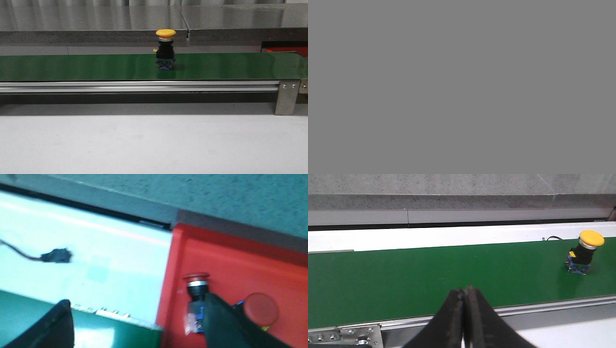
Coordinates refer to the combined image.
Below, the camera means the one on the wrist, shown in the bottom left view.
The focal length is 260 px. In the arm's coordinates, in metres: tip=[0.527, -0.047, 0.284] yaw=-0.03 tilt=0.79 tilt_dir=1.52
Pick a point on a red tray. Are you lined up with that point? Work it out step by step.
Red tray: at (223, 261)
Where the gripper would land, going straight down: (138, 346)
Error right in the picture: about 0.129 m
Error up in the picture: about 0.121 m
Picture right, in the arm's axes = (cos(yaw), sin(yaw)) = (cos(-0.03), sin(-0.03)) = (1.000, -0.030)
Picture up, in the arm's axes = (-sin(yaw), cos(yaw)) = (0.030, 1.000)
Move = error right * picture right + error up * picture up = 0.129 * (1.000, -0.030) + 0.121 * (0.030, 1.000) = (0.133, 0.117) m
Target = tip + move = (0.527, -0.047) + (0.133, 0.117) = (0.660, 0.070) m
Distance to move = sqrt(0.133^2 + 0.117^2) = 0.177 m
Lined up (within 0.02 m)? 0.177 >= 0.02, so no
